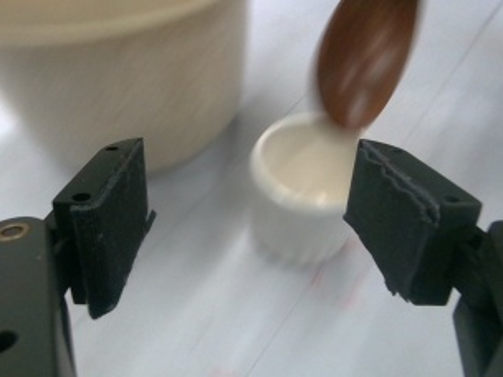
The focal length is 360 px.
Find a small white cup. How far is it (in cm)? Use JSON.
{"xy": [303, 152], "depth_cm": 21.4}
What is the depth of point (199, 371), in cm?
18.9
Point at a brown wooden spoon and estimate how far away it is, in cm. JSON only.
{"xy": [368, 38], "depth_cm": 18.4}
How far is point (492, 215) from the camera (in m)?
0.237
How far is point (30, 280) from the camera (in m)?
0.061
